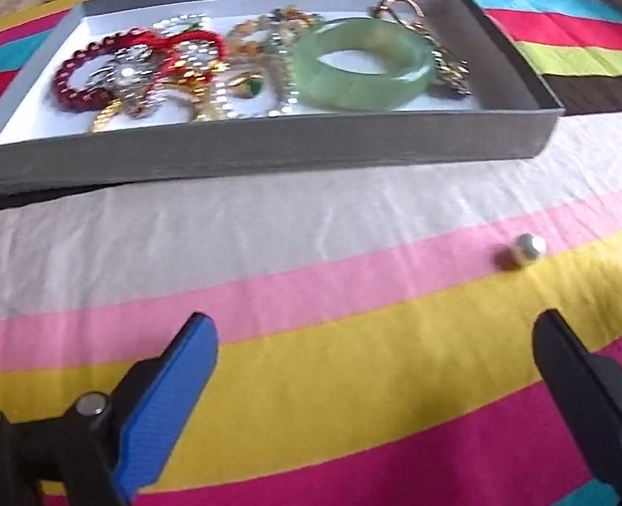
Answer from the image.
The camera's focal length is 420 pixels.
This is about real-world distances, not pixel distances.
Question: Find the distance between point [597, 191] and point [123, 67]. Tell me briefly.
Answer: About 253 millimetres, straight-line.

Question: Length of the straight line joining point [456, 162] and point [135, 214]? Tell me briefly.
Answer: Roughly 147 millimetres in a straight line.

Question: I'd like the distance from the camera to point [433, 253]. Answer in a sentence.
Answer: I'd estimate 157 millimetres.

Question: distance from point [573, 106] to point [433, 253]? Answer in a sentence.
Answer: I get 160 millimetres.

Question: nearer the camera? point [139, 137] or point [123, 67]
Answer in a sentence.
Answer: The closer one is point [139, 137].

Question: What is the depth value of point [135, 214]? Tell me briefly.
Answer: About 169 millimetres from the camera.

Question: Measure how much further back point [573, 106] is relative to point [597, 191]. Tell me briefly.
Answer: Something like 40 millimetres.

